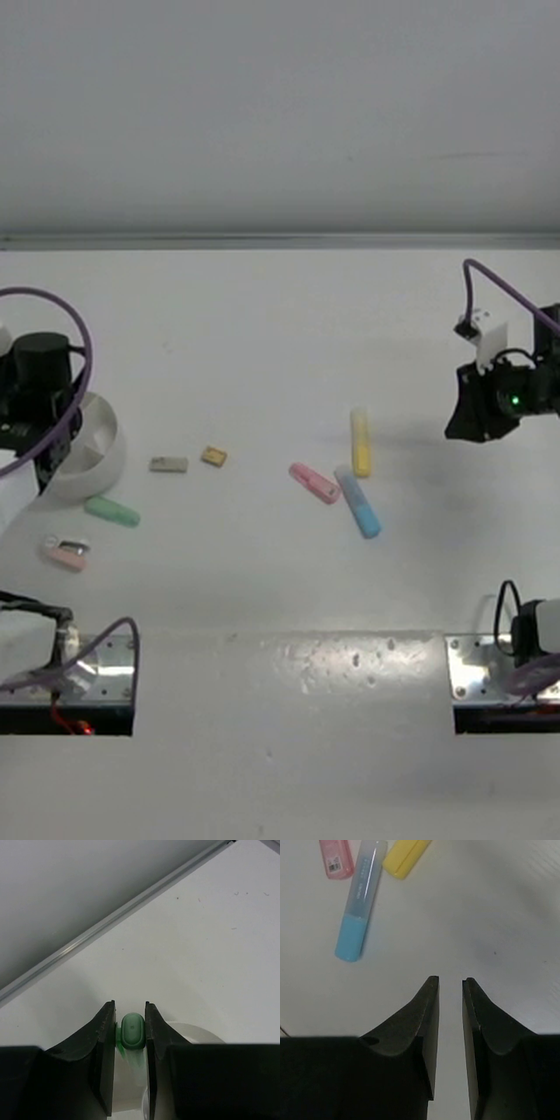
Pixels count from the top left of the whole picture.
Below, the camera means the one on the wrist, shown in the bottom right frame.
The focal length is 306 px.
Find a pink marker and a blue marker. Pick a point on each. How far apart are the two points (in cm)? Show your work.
Pink marker: at (330, 842), depth ≈ 27.8 cm
Blue marker: at (358, 898), depth ≈ 27.6 cm
Difference in the image plane ≈ 5.8 cm
Depth difference = 27.8 - 27.6 = 0.2 cm
Distance = √(difference in the image plane² + depth difference²) = √(5.8² + 0.2²) = 5.8 cm
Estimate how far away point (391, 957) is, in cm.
28.9
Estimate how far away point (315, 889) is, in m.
0.304
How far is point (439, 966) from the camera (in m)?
0.275
